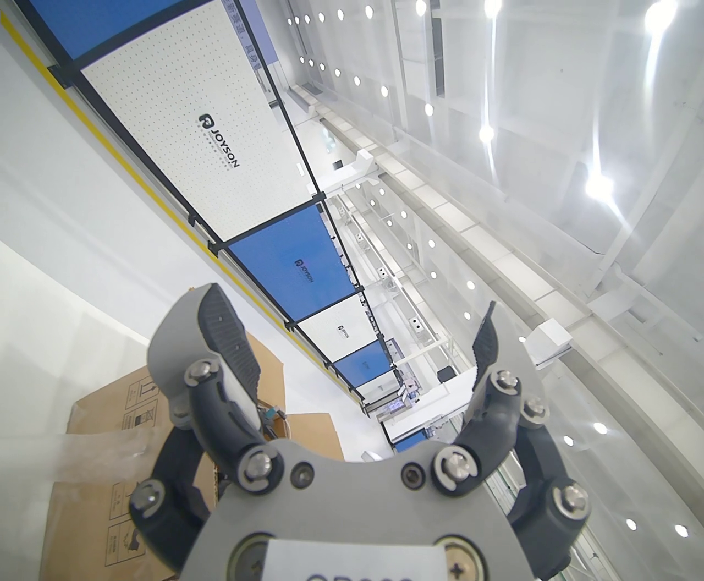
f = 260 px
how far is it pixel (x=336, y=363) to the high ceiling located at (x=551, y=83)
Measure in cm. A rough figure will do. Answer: 570
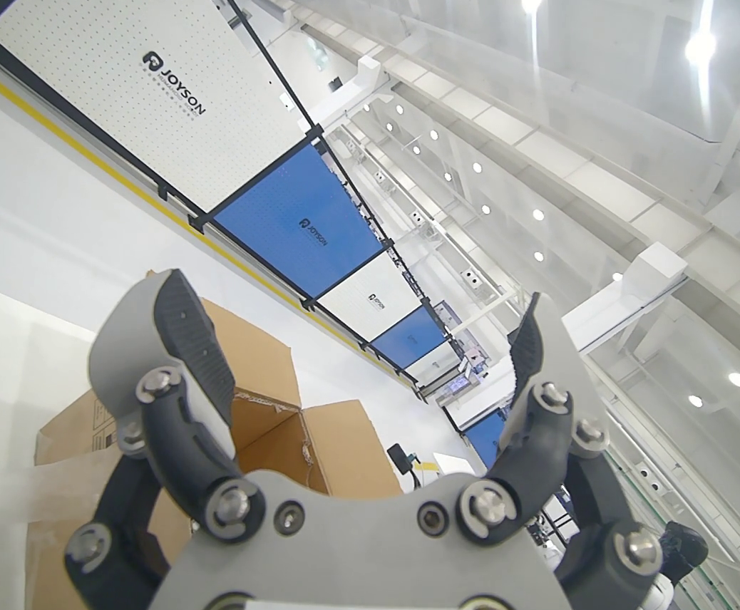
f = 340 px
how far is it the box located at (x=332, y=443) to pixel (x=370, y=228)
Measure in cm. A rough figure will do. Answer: 277
